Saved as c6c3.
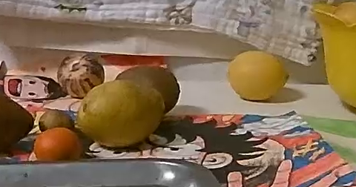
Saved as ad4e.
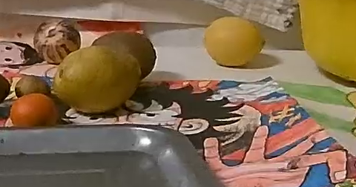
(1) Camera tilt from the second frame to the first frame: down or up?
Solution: up
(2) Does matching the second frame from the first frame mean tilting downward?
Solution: yes
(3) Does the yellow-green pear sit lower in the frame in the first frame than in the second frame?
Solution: yes
